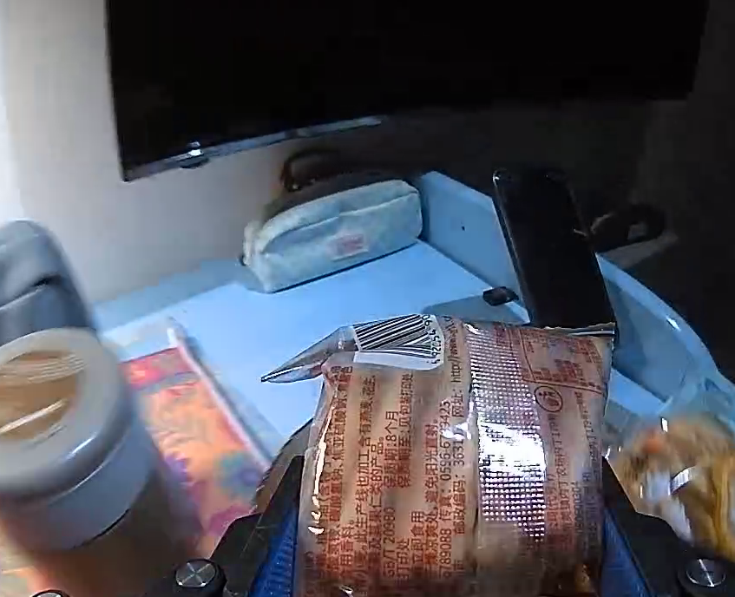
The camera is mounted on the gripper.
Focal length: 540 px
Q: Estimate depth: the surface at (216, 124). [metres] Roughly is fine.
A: 0.40m
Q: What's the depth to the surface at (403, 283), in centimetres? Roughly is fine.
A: 55cm
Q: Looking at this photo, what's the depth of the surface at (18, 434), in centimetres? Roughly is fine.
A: 12cm
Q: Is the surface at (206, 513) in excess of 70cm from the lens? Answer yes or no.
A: No
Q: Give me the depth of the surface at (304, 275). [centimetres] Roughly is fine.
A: 54cm
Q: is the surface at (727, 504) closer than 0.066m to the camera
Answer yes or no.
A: No
